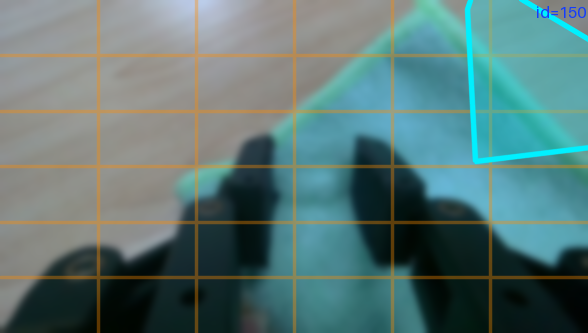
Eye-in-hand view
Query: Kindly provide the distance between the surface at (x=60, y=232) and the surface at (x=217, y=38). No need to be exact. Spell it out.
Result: Ten centimetres
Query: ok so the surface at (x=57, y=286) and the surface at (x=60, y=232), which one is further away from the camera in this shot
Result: The surface at (x=60, y=232)
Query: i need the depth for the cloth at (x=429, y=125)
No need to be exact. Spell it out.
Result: Eleven centimetres
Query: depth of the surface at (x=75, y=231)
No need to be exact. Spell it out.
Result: Eleven centimetres
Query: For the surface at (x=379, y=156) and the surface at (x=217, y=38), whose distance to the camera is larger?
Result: The surface at (x=217, y=38)
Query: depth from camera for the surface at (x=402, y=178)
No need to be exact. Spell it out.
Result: Eight centimetres
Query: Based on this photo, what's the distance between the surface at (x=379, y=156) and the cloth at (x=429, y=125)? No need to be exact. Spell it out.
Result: Four centimetres
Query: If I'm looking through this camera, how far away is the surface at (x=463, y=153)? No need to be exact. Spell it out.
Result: Eleven centimetres
